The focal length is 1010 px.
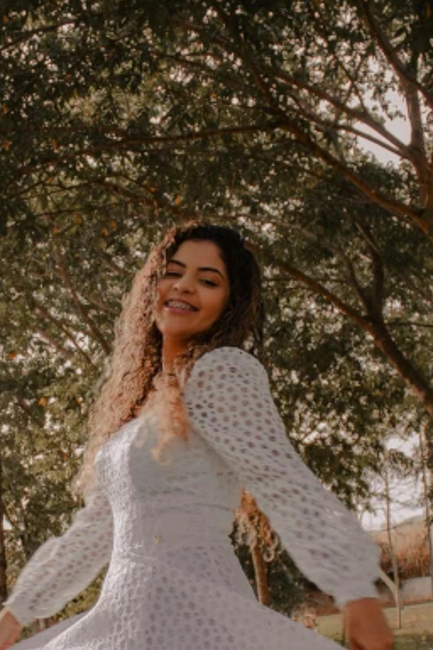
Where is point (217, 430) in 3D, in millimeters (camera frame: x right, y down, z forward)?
(2, 252, 2393)

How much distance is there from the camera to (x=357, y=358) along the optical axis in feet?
47.0

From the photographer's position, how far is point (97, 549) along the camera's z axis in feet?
9.74

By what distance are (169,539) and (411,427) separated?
13559 mm

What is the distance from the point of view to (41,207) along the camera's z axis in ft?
30.5

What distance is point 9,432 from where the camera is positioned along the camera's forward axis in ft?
53.7

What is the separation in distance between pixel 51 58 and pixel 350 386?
721 centimetres

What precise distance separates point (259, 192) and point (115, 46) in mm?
3130

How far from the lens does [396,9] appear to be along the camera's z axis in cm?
671

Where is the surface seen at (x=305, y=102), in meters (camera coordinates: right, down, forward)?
(0.91, -2.30, 10.83)

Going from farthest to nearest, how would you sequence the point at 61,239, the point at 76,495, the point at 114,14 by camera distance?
the point at 61,239 > the point at 114,14 > the point at 76,495

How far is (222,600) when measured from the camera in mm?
2287

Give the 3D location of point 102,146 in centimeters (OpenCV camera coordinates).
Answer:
(-88, -136, 785)

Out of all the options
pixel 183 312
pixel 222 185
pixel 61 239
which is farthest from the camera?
pixel 61 239

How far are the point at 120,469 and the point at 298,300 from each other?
10.8m

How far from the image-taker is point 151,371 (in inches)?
119

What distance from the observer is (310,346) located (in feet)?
42.6

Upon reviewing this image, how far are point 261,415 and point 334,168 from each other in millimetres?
6804

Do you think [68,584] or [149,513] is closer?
[149,513]

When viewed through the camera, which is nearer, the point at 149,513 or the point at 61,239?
the point at 149,513

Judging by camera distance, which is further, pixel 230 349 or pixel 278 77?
pixel 278 77

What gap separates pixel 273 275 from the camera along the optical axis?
468 inches

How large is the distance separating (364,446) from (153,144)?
7.25 metres
